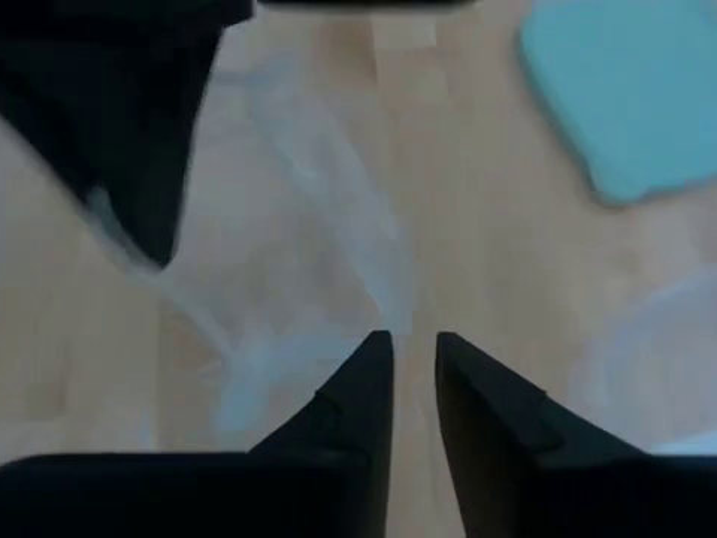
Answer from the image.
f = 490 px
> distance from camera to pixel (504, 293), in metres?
0.263 m or so.
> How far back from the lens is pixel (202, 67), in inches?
5.1 in or so.
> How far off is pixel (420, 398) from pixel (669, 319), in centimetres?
Estimated: 14.8 cm.
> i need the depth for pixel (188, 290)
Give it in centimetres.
25.4 cm or so.
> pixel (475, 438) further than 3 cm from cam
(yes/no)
Yes.
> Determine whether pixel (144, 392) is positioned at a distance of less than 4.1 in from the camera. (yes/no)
No.
